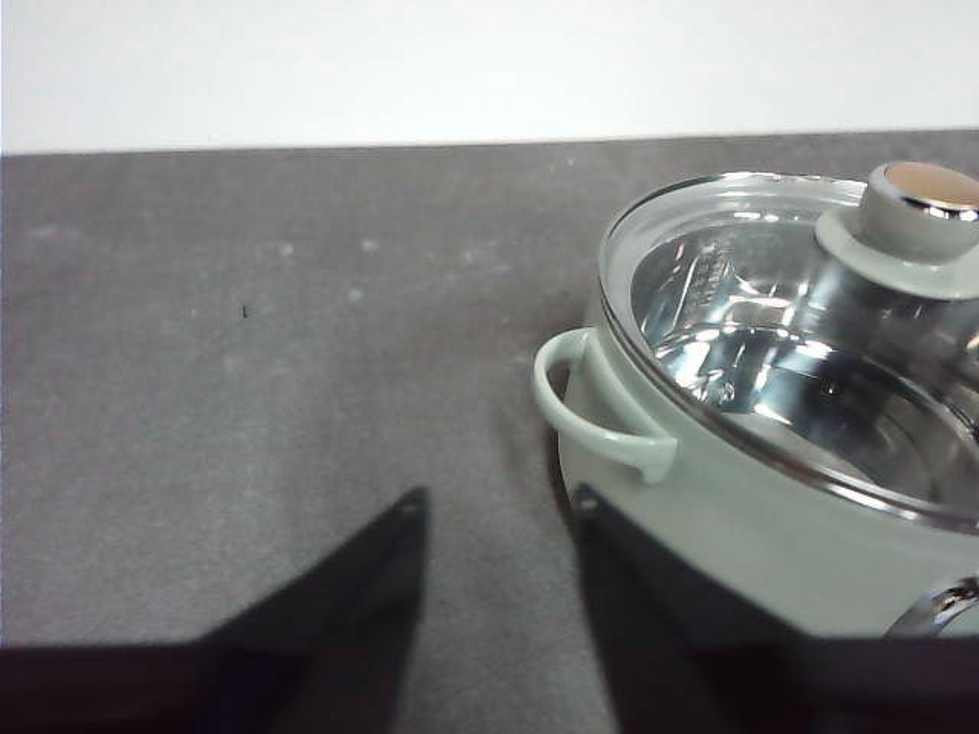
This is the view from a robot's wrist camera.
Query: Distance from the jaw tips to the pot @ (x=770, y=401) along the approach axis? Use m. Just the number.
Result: 0.280
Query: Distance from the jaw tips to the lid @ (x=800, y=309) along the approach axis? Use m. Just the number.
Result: 0.279
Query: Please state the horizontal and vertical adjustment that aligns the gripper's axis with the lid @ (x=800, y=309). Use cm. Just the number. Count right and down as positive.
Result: [17.5, 3.9]
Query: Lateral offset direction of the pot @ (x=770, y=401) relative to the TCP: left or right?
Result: right
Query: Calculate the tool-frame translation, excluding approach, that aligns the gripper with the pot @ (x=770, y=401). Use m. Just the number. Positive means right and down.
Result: [0.166, 0.098]
